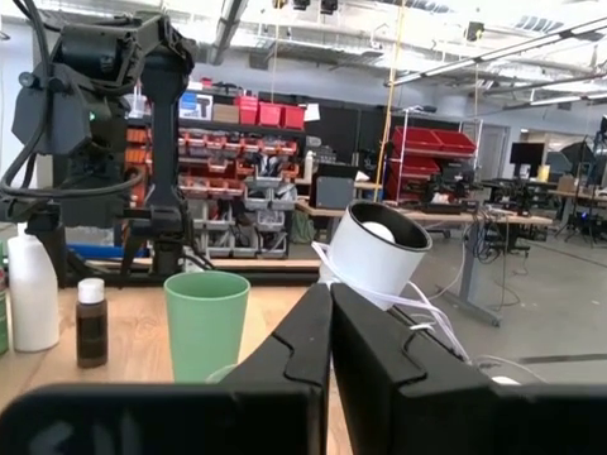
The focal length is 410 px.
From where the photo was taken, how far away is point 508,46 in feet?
15.31

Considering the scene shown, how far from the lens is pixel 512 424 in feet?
0.12

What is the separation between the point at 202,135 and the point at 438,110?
376.9 cm

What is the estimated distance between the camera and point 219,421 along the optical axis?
0.04 meters

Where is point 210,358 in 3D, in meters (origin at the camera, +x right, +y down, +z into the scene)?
(-0.090, 0.127, 0.397)

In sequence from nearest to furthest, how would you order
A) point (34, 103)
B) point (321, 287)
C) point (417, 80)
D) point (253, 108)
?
point (321, 287)
point (34, 103)
point (253, 108)
point (417, 80)

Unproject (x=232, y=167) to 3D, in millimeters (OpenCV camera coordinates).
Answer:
(-404, -338, 2318)

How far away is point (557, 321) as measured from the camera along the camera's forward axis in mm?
2859

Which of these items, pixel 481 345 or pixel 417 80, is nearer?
pixel 481 345

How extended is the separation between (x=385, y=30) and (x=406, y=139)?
4.408ft

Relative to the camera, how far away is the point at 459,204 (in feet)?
8.87

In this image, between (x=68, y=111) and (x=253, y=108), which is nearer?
(x=68, y=111)

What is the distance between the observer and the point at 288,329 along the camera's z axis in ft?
0.25

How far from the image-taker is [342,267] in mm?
482

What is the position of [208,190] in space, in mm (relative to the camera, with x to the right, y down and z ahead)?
(-528, -205, 2266)

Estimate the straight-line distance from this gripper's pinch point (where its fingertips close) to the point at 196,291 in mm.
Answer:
359

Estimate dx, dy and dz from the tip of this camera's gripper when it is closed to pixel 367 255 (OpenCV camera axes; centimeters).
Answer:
(6.4, 1.2, 35.0)

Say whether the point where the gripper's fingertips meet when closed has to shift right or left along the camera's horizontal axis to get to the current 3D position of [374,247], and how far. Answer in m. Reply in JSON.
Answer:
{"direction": "right", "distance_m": 0.071}

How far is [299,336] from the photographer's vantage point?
7.3 cm

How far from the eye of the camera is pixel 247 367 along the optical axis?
0.208ft

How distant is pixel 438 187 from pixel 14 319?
2.73m

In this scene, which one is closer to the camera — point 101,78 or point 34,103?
point 34,103

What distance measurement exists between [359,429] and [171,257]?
703 mm

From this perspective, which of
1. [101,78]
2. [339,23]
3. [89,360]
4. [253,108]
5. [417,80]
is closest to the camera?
[101,78]

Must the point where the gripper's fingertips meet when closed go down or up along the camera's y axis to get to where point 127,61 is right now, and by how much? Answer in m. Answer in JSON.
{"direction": "up", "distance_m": 0.187}

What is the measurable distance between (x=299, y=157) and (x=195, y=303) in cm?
209.0

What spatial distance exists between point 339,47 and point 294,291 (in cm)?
430.4
